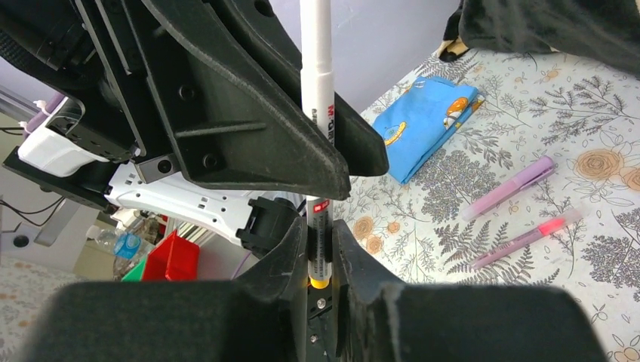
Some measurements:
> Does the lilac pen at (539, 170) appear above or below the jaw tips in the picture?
above
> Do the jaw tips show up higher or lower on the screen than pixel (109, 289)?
higher
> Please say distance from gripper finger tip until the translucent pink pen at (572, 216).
31.5 cm
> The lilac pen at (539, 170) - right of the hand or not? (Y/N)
Y
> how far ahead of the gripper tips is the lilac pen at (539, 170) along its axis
16.8 cm
